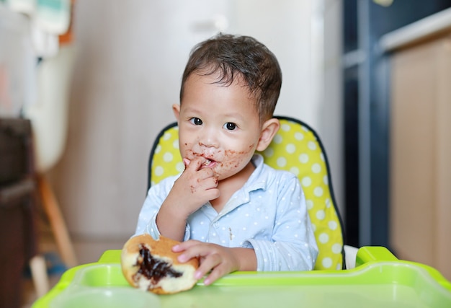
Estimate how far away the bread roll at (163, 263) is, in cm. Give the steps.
Endpoints: (121, 264), (199, 264)
True span: about 10.2 cm
Apparent span = 199 - 121 = 78 px
Focal length: about 520 px
Distance from the camera = focal length * true span / apparent span = 520 * 10.2 / 78 = 68.0 cm
